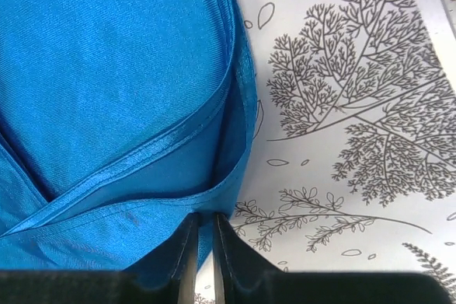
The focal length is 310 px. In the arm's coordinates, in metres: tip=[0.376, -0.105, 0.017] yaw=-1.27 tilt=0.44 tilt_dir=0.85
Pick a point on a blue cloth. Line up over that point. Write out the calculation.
Blue cloth: at (108, 101)
Going straight down, the gripper lands at: (204, 220)
Gap right in the image ≈ -0.046 m
Gap up in the image ≈ 0.055 m
Image right, in the arm's axes = (cos(yaw), sin(yaw)) = (cos(-1.27), sin(-1.27)) = (0.296, -0.955)
Image up, in the arm's axes = (-sin(yaw), cos(yaw)) = (0.955, 0.296)
Move = gap right × image right + gap up × image up = -0.046 × (0.296, -0.955) + 0.055 × (0.955, 0.296) = (0.039, 0.060) m
Target = tip + move = (0.376, -0.105) + (0.039, 0.060) = (0.415, -0.045) m
Length of the move = √(0.039² + 0.060²) = 0.072 m
Lined up already (within 0.02 m)? 0.072 ≥ 0.02, so no
